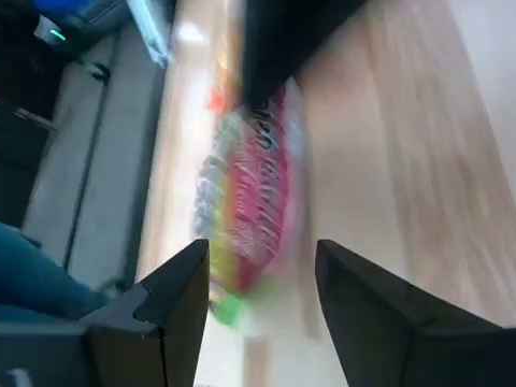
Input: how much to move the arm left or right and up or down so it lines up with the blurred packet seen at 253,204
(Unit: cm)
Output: 0.1 centimetres to the left, then 0.5 centimetres up.
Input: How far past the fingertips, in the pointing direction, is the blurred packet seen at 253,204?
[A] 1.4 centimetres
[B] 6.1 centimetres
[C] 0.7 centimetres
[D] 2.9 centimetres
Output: D
